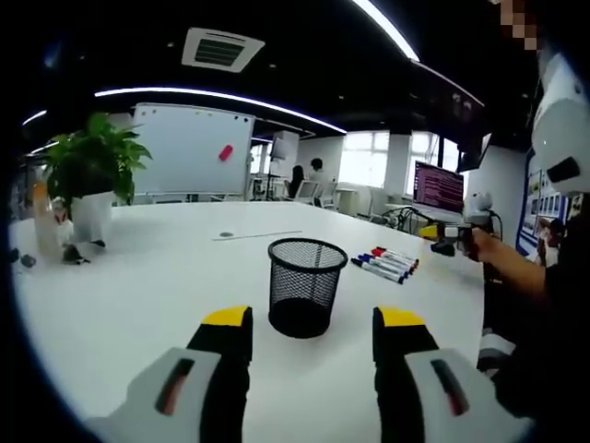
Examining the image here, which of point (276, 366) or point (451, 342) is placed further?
point (451, 342)

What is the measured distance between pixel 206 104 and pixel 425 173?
489.5 centimetres

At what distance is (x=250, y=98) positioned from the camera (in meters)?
3.536

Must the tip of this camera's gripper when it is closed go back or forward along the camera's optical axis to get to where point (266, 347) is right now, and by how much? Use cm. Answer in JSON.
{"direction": "forward", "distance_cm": 6.5}

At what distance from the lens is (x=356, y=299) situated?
30.3cm

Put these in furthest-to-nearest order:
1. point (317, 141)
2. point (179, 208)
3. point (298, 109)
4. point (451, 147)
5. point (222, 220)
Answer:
point (317, 141)
point (298, 109)
point (451, 147)
point (179, 208)
point (222, 220)

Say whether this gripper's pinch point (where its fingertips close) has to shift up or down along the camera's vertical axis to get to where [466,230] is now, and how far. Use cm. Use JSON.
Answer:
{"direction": "up", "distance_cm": 4.0}

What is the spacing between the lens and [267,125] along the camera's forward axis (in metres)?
5.058

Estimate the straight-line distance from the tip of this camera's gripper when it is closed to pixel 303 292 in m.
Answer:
0.070

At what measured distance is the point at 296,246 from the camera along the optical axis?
25.7 cm

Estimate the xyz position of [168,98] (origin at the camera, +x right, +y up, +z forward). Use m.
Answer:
(-3.054, 2.820, 2.832)

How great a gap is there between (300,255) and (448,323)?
270mm

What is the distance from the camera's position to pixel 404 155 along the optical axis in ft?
13.022

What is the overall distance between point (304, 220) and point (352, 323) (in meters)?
0.619

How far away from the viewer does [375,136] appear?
4.563 meters

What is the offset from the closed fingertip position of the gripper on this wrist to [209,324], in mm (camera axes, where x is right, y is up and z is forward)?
(-46, 1, -43)

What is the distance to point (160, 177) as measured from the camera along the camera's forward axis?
1.007m

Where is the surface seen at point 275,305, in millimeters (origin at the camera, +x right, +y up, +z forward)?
(-36, -92, 213)

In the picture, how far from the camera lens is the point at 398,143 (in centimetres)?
404.5

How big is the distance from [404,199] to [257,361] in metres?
4.243

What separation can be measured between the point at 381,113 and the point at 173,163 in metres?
4.217

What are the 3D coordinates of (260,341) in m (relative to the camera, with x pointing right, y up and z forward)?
(-0.053, -0.135, 0.195)

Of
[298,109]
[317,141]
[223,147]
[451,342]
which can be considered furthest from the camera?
[317,141]

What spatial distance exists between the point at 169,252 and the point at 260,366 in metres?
0.346

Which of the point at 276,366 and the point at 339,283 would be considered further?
the point at 339,283

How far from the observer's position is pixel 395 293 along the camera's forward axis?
0.325 metres
